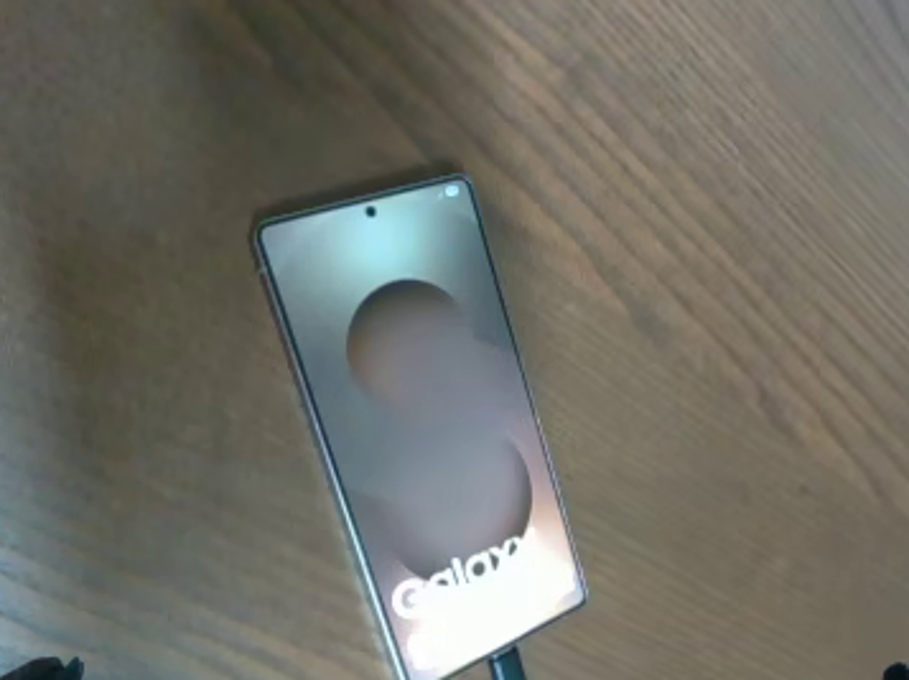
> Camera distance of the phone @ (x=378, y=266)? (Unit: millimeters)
266 mm
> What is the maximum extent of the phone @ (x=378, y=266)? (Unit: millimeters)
160 mm
